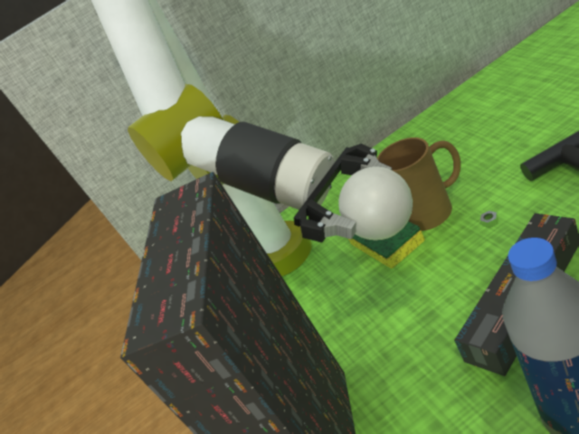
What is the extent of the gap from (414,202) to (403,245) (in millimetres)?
58

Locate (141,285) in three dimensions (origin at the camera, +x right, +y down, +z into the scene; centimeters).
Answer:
(-10.7, 4.9, 43.0)

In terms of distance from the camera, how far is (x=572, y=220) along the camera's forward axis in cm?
64.6

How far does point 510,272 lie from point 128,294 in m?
2.415

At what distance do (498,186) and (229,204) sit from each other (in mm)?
434

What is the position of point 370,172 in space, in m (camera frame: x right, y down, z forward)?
(0.071, -0.040, 0.526)

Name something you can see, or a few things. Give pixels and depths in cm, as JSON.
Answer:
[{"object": "box", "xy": [227, 326], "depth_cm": 40.3}, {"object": "ball", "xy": [376, 202], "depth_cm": 51.1}]

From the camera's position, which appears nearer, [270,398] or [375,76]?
[270,398]

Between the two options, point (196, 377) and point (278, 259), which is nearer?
point (196, 377)

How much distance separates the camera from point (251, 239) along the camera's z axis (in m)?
0.543

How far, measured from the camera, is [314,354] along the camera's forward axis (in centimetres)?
58.5

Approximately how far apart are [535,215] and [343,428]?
322 mm

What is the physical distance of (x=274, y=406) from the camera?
1.392ft

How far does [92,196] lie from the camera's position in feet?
2.885

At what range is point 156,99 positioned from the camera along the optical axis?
0.603 metres

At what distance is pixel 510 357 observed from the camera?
1.927 feet

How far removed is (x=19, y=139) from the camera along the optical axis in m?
3.545

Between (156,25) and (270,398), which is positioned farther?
(156,25)
